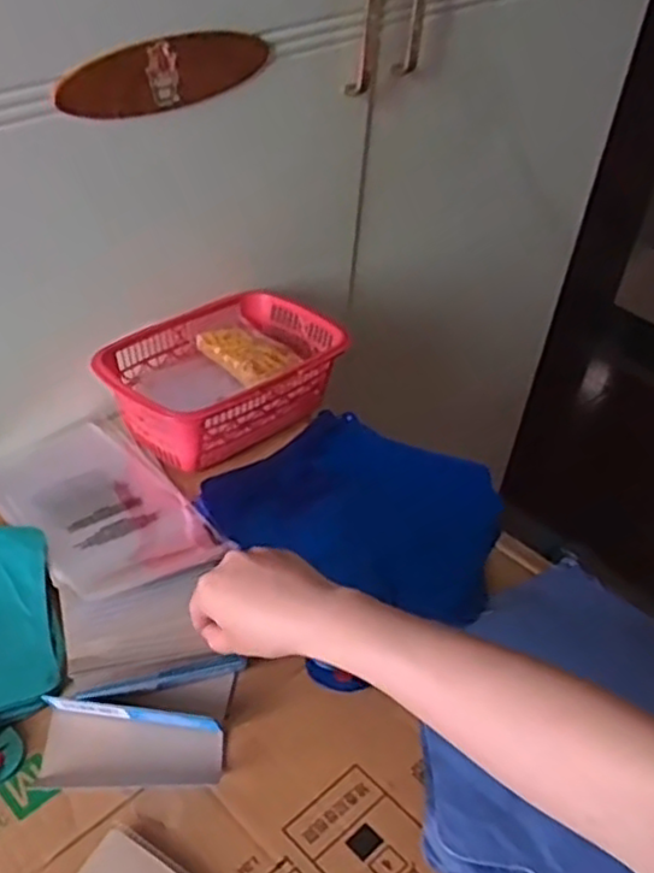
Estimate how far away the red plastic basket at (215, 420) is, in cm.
74.4
